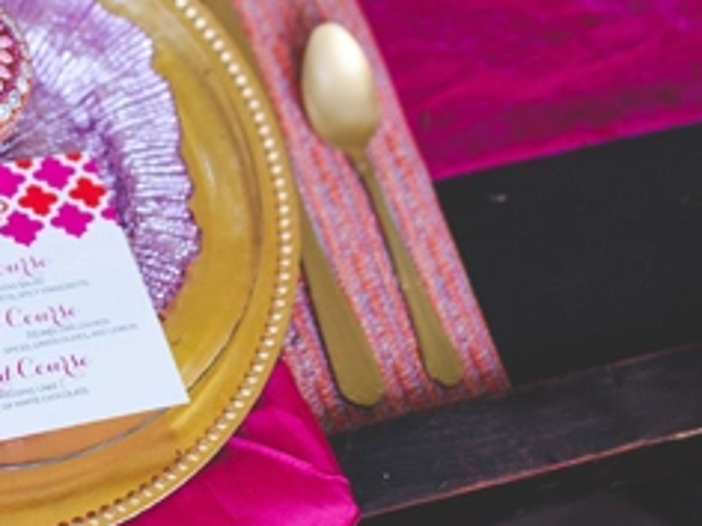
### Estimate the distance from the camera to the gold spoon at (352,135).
1.132 meters

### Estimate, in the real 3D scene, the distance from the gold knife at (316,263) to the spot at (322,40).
0.114 meters

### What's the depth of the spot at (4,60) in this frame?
1.017 meters

